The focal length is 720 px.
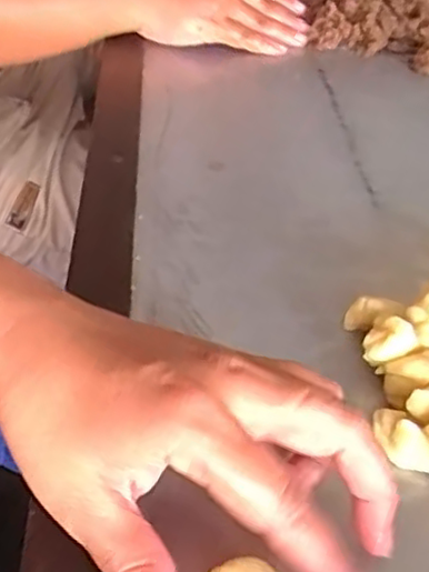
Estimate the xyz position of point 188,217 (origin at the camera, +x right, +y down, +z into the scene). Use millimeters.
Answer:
(-17, -43, 451)

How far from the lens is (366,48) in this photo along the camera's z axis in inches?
25.93

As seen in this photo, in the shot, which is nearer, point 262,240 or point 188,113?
point 262,240

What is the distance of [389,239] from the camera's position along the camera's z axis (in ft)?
1.47

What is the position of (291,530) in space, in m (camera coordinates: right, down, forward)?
(0.026, 0.082, 0.246)

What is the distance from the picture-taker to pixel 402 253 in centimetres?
43.6

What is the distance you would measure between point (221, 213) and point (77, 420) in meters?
0.23

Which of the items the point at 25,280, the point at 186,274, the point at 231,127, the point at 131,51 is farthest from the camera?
the point at 131,51

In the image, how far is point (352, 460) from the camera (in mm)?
264

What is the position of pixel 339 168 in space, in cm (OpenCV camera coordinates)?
(8.7, -8.2, 50.8)

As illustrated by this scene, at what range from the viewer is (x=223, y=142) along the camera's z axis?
0.53 m

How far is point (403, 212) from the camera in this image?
47.4cm

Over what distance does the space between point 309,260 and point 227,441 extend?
0.20 meters

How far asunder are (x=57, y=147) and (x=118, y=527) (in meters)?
0.56

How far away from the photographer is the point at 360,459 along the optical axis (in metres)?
0.26

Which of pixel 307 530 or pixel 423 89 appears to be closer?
pixel 307 530

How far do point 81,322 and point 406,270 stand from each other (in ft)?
0.70

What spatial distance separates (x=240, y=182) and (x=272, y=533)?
11.14 inches

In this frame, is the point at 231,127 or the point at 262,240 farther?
the point at 231,127

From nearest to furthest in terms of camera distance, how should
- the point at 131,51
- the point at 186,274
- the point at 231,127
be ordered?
the point at 186,274 < the point at 231,127 < the point at 131,51

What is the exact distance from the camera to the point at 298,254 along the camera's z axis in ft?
1.42

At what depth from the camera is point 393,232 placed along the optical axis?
18.00 inches

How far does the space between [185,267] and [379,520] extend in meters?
0.19
